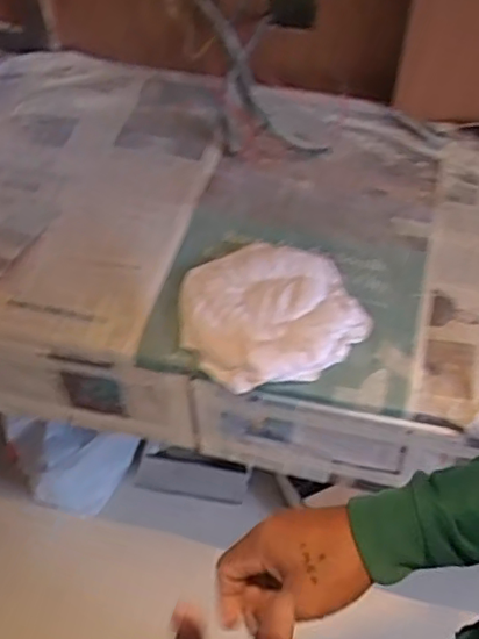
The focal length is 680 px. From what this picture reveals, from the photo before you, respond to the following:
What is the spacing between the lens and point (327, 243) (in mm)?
825

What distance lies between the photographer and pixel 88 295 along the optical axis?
0.780m

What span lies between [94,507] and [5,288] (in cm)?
70.7

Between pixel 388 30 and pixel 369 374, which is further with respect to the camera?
pixel 388 30

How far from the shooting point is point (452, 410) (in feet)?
2.246

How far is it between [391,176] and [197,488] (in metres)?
0.759

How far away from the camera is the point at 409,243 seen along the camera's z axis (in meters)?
0.820

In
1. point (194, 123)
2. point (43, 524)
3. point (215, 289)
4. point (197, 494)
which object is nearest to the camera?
point (215, 289)

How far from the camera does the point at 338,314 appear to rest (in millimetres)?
744

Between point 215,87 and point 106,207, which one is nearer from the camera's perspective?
point 106,207

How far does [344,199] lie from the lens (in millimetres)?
872

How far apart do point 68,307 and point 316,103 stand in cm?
46.2

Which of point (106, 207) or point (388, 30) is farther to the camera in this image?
point (388, 30)

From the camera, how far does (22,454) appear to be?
4.532 feet

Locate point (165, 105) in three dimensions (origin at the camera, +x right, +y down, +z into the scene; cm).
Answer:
(-10.4, -30.7, 97.8)

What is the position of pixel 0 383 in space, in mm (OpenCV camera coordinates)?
(-300, 81, 873)

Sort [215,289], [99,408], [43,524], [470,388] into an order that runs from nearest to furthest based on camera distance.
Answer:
[470,388] < [215,289] < [99,408] < [43,524]

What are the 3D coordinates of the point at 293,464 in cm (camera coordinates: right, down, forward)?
(6.7, 17.8, 83.5)

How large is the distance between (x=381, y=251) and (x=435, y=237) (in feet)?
0.236

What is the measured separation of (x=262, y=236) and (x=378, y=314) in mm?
181

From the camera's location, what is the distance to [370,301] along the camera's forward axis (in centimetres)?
76.7

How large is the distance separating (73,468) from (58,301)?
2.104 feet

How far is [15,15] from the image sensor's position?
3.377ft
